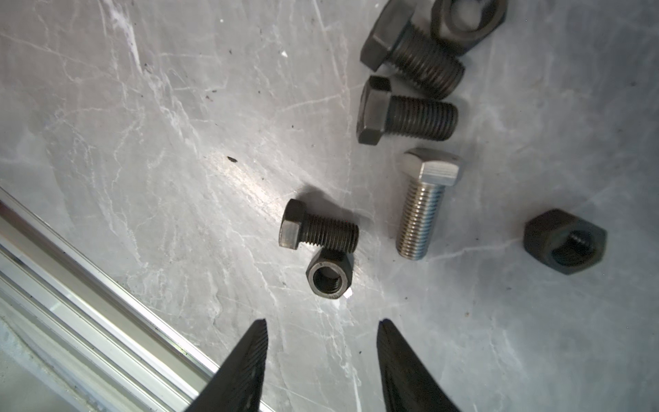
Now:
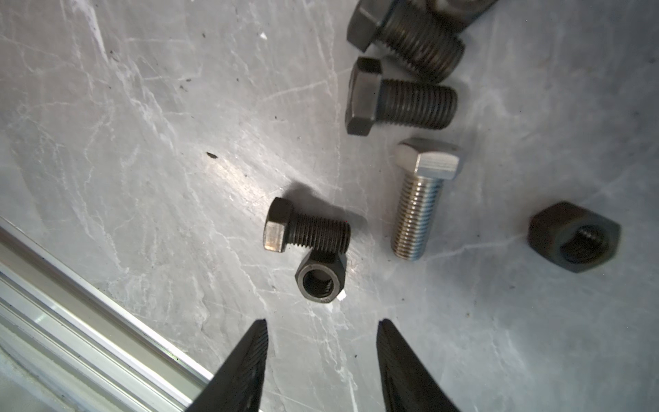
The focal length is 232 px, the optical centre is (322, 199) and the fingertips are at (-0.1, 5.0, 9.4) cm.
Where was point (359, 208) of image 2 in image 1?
[367, 210]
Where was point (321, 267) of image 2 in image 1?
[331, 264]
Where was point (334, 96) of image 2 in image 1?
[347, 109]
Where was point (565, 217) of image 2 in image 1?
[556, 223]
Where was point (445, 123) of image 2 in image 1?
[447, 135]
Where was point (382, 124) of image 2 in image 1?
[390, 135]
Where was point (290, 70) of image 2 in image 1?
[307, 84]
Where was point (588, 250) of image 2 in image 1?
[577, 253]
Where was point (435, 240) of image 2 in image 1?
[437, 242]
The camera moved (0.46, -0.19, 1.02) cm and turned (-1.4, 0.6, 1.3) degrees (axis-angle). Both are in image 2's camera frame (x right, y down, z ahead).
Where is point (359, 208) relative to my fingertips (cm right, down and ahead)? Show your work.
Same point in image 1: (367, 210)
Lens distortion: small
With the camera's turn undone = (367, 210) rotated by (1.4, -0.6, -1.3) degrees = (365, 203)
Disparity in x = 365 - 359 = 6 px, too small to triangulate
Estimated depth ≈ 11.8 cm
Right of the camera = (x - centre x) * depth / focal length = (359 - 322) * 11.8 / 232 = 1.9 cm
Down from the camera = (y - centre y) * depth / focal length = (208 - 199) * 11.8 / 232 = 0.5 cm
From the fingertips = (right, down, depth) - fingertips = (1.9, 0.5, 11.8) - (-0.1, 5.0, 9.4) = (2.0, -4.5, 2.4) cm
Is that point where the fingertips would close? no
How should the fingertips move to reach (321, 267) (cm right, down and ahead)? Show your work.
Same point in image 1: (331, 264)
Lens distortion: small
With the camera's turn undone = (331, 264) rotated by (1.4, -0.6, -1.3) degrees = (330, 258)
Disparity in x = 330 - 321 = 9 px, too small to triangulate
Estimated depth ≈ 11.5 cm
Right of the camera ≈ 0.0 cm
Down from the camera ≈ 3.1 cm
From the fingertips = (right, down, depth) - fingertips = (0.0, 3.1, 11.5) - (-0.1, 5.0, 9.4) = (0.1, -1.9, 2.1) cm
Is that point where the fingertips would close? no
